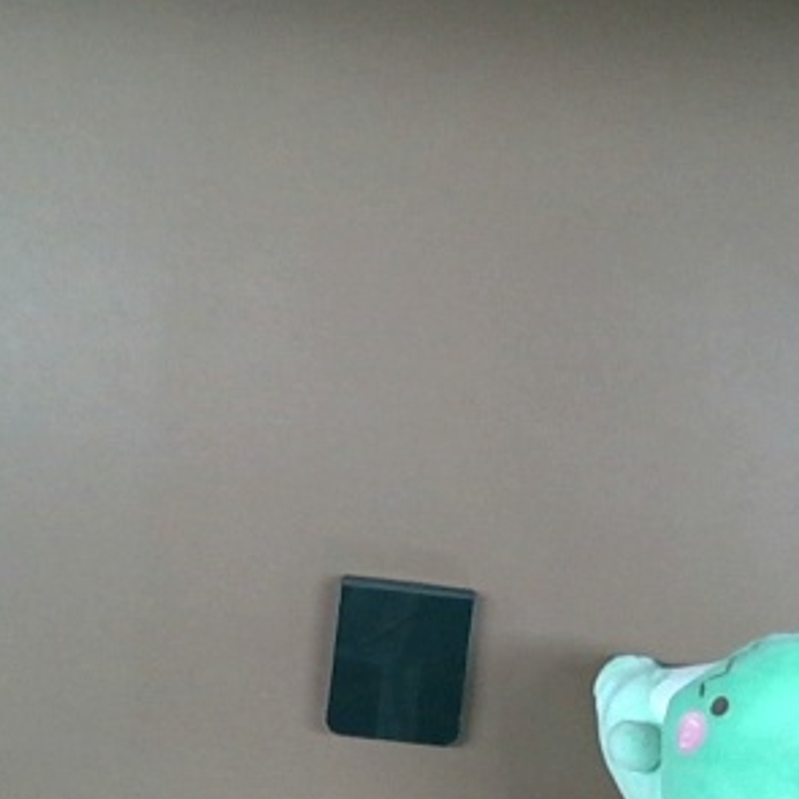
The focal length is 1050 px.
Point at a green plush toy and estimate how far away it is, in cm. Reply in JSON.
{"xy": [775, 789], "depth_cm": 39.2}
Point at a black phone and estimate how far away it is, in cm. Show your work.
Pixel: (402, 659)
Edges: (393, 739), (410, 583)
Size in the image = sqrt((410 - 393)^2 + (739 - 583)^2) = 157 px
True size ≈ 8.5 cm
Distance = focal length * true size / size in the image = 1050 * 8.5 / 157 = 56.8 cm
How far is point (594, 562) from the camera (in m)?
0.567
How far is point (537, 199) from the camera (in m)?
0.563
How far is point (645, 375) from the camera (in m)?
0.564
